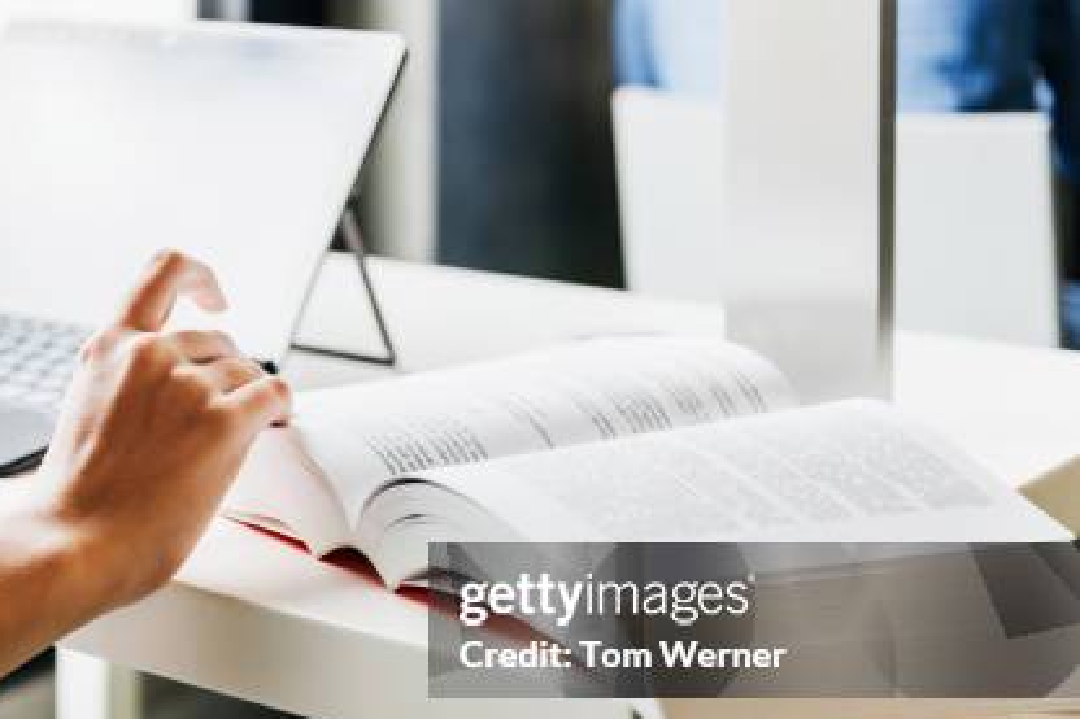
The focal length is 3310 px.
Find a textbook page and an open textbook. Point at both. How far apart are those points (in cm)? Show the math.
Textbook page: pixel (756, 489), depth ≈ 123.6 cm
Open textbook: pixel (616, 463), depth ≈ 125.6 cm
Offset across the image ≈ 5.1 cm
Depth offset = 125.6 - 123.6 = 2.0 cm
Total distance = √(offset across the image² + depth offset²) = √(5.1² + 2.0²) = 5.5 cm
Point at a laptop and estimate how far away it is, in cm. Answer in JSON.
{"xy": [86, 229], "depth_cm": 160.5}
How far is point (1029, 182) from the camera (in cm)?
208.0
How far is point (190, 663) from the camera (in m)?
1.284
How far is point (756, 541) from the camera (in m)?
1.200
